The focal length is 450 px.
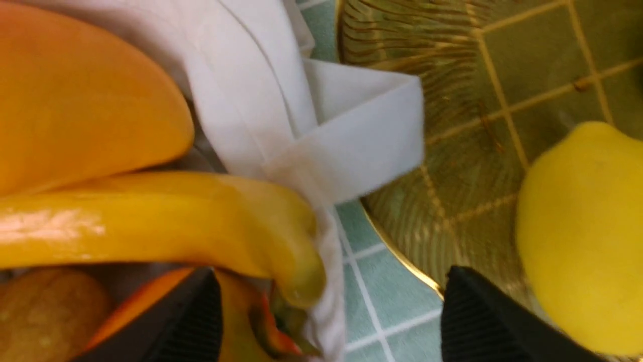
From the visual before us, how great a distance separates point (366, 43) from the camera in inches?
7.93

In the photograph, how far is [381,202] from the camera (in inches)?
8.14

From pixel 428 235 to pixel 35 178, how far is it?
0.504 ft

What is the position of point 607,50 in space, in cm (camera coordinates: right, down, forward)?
(13.5, -6.5, 21.6)

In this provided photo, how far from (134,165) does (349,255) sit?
0.105 metres

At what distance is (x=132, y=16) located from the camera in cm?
16.2

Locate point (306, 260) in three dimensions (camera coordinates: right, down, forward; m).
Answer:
(-0.005, 0.021, 0.131)

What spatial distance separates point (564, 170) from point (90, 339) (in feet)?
0.584

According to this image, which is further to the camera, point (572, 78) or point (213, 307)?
point (572, 78)

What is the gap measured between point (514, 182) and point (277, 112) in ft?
0.402

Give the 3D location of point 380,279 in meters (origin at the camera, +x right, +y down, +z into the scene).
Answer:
(0.026, 0.044, 0.213)

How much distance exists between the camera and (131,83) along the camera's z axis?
0.143 m

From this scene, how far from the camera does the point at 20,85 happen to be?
123 mm

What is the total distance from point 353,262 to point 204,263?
90mm

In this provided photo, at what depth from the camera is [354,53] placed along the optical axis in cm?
20.1

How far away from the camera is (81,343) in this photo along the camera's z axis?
0.141m

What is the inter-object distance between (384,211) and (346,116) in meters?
0.077

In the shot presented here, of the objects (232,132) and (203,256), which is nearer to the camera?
(203,256)

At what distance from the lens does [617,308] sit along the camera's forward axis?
0.168 metres

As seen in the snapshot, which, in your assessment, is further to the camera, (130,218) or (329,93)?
(329,93)

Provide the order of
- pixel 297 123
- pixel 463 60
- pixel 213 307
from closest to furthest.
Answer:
1. pixel 213 307
2. pixel 297 123
3. pixel 463 60

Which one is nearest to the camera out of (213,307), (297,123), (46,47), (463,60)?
(213,307)

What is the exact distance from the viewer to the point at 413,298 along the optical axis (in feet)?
0.703
